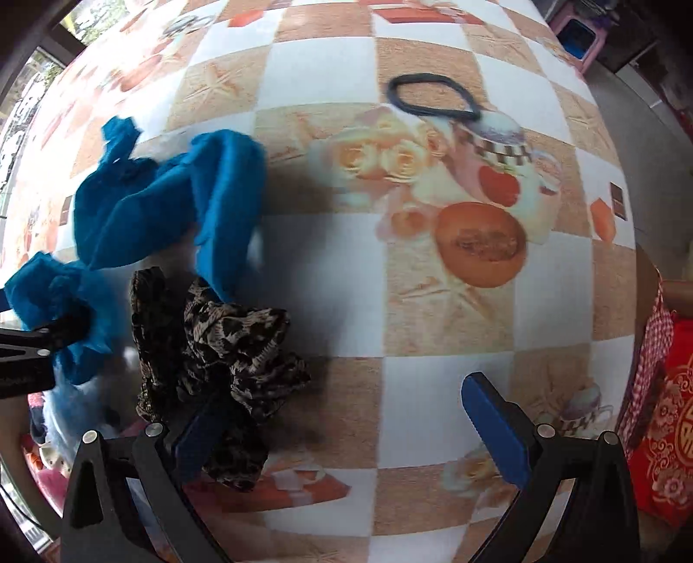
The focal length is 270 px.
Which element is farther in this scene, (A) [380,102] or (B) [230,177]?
(A) [380,102]

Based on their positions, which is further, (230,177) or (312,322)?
(312,322)

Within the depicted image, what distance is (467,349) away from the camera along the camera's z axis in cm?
12.3

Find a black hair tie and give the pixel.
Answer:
(433,95)

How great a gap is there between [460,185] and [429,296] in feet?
0.199

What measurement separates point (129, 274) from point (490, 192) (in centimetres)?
21.6

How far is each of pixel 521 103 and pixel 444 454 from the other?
230mm

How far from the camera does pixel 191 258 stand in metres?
0.122

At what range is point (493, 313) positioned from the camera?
0.123 meters

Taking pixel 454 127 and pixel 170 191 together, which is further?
pixel 454 127

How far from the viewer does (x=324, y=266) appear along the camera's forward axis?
12.3 cm

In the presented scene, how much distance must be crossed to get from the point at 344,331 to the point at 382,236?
4.8cm

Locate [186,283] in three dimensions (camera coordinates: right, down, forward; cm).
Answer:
(-8.6, -0.7, 12.3)

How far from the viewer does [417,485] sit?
0.126m

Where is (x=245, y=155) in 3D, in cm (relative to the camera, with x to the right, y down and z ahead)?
(-4.4, -5.9, 9.5)

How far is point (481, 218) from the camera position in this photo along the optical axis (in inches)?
4.79

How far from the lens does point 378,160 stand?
0.122 m

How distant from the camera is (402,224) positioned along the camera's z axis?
0.402 ft
